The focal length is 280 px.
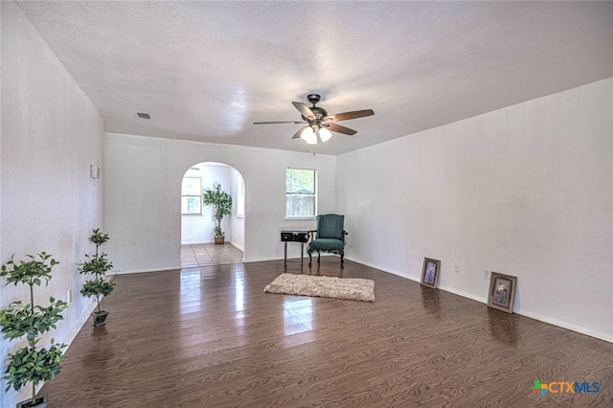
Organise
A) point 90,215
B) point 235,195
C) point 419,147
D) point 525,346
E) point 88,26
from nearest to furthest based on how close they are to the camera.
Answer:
point 88,26 → point 525,346 → point 90,215 → point 419,147 → point 235,195

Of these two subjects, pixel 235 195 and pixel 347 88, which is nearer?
pixel 347 88

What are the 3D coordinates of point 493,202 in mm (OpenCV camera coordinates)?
(2381, -18, 3590)

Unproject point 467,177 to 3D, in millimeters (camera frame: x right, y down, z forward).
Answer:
(2237, -365, 3914)

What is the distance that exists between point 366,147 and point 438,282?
2.93 meters

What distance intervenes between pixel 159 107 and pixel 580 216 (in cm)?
484

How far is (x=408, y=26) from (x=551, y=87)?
2054 millimetres

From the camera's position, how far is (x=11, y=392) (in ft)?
5.41

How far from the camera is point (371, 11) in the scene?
173cm

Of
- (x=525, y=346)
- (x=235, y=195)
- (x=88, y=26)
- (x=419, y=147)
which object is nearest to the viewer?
(x=88, y=26)

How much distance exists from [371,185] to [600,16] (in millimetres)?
4087

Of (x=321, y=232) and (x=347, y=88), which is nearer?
(x=347, y=88)

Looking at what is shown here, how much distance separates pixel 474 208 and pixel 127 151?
5701mm

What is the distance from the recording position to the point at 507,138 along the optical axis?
3.44 meters

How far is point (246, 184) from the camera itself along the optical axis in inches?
238

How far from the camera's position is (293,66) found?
2.43 metres

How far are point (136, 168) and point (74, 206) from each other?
2.54 metres

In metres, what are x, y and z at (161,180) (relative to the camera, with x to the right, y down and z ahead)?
(-2.73, -0.44, 5.30)

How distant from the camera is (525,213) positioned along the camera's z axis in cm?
327

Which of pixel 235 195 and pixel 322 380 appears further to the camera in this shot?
pixel 235 195

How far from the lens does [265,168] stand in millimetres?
6184

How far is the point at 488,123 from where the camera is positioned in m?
3.66

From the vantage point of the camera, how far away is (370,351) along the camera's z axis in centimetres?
243
